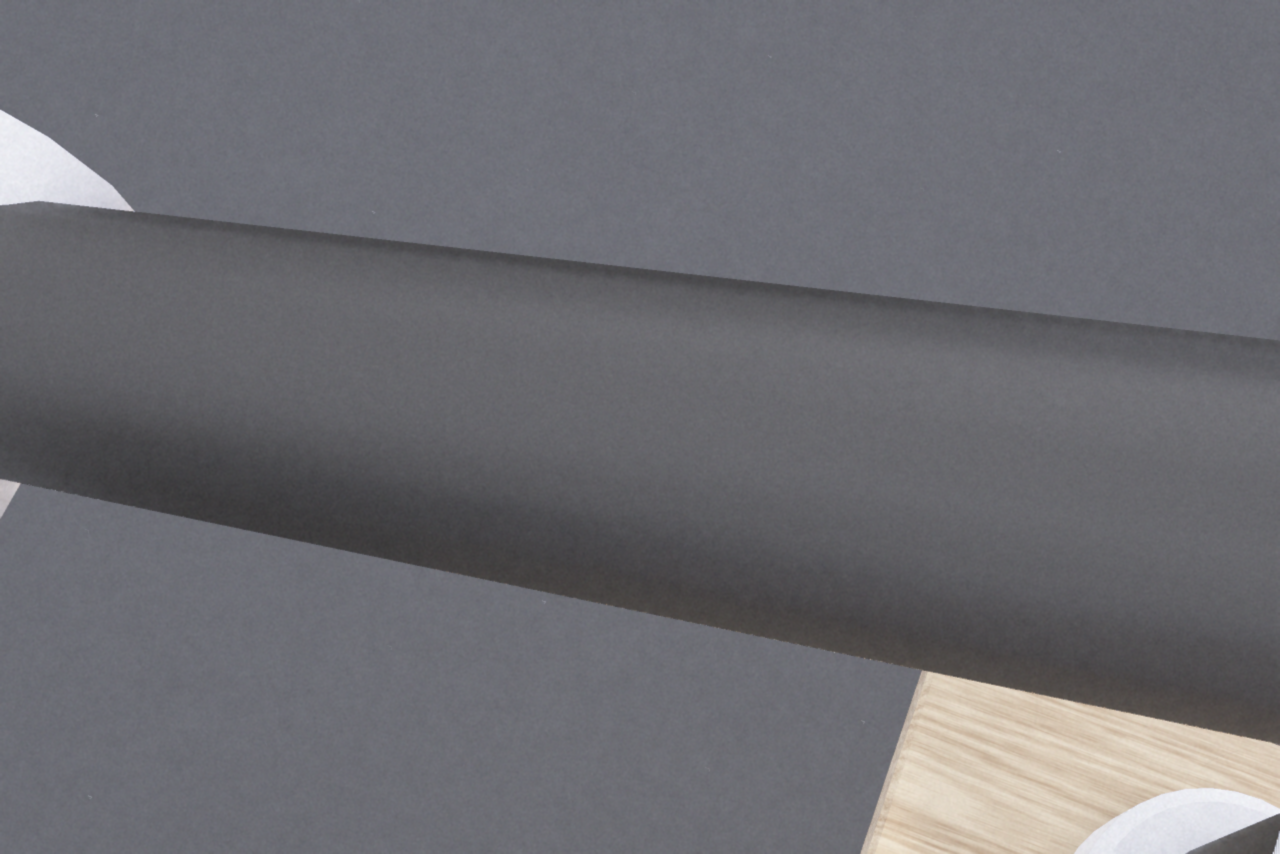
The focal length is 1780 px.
Depth estimate for the spot at pixel column 319, row 391, please. Use mm. Looks like 229 mm.
Depth estimate for the spot at pixel column 1238, row 806, please. Use mm. Looks like 464 mm.
Depth estimate for the spot at pixel column 1211, row 828, please. Use mm. Looks like 462 mm.
Depth estimate for the spot at pixel column 1196, row 794, please. Use mm. Looks like 467 mm.
